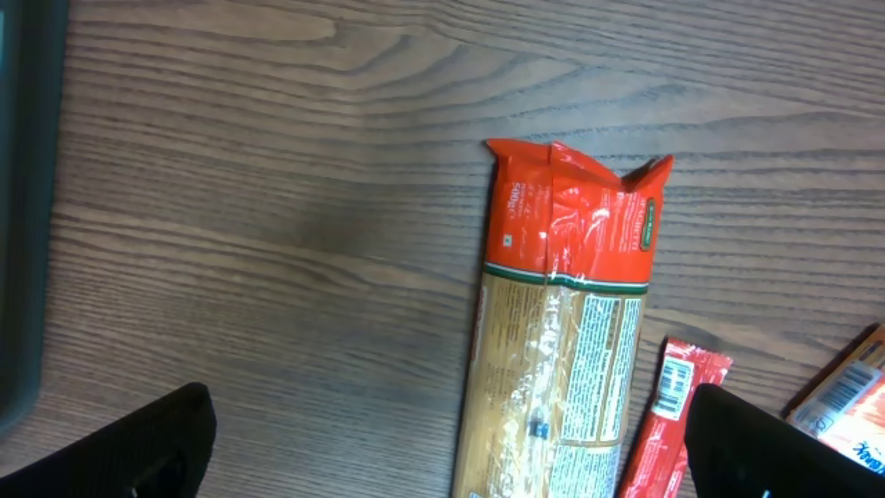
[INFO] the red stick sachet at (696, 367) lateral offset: 13.7 centimetres right
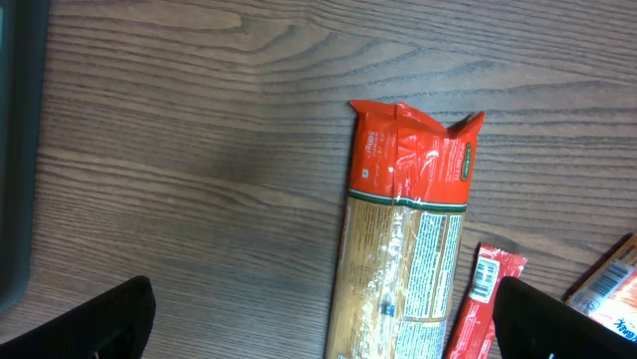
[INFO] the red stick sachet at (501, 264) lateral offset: 13.7 centimetres right
